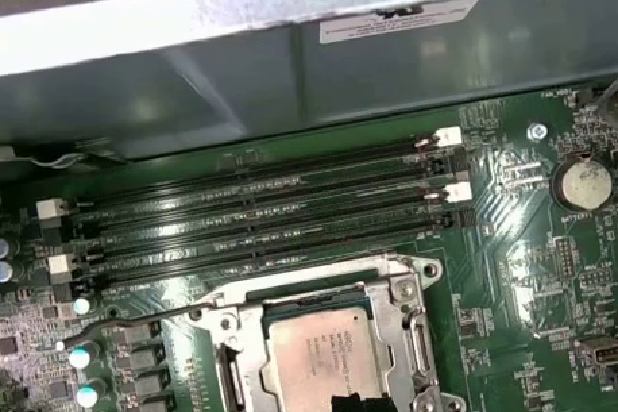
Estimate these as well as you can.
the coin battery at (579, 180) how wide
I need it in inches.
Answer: 0.9 inches.
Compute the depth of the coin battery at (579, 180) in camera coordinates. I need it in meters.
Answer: 0.211 meters.
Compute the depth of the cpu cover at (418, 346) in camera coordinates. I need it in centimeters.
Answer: 20.8 centimeters.
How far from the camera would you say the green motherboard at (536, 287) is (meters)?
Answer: 0.217 meters.
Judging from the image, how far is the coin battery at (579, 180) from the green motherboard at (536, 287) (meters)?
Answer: 0.046 meters.
